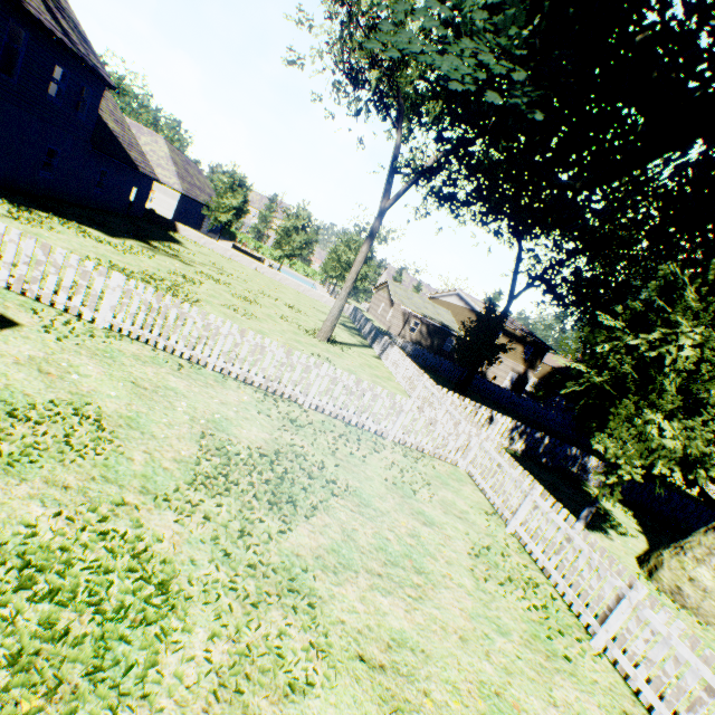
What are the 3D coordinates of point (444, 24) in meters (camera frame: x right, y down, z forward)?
(2.98, -11.47, 12.30)

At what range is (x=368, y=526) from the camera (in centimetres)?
586

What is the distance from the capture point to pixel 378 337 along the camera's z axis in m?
23.6

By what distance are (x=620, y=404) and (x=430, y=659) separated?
7.30 metres

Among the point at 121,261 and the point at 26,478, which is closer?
the point at 26,478

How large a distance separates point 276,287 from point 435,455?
2347cm

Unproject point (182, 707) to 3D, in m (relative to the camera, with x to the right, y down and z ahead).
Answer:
(-1.33, 2.67, 2.72)

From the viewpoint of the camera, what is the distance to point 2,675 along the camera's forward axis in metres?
2.44

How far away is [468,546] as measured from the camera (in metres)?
6.74

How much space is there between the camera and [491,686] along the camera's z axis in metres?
4.16

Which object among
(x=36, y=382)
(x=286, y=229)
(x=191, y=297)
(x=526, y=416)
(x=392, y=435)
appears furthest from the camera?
(x=286, y=229)

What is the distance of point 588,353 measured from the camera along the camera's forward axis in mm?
9750

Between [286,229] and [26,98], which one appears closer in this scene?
[26,98]

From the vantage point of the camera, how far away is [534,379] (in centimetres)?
7075

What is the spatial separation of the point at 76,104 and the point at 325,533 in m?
25.5

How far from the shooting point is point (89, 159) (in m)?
21.2

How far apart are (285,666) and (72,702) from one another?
1634 mm

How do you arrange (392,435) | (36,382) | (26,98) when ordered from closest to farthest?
1. (36,382)
2. (392,435)
3. (26,98)

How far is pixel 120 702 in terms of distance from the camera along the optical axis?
256 cm

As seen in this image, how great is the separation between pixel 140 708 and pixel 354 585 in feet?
8.34

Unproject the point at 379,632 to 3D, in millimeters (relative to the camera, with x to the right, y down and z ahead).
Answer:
(251, 3178, 4125)

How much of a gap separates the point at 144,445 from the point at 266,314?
43.3 feet

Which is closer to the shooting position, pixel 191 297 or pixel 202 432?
pixel 202 432
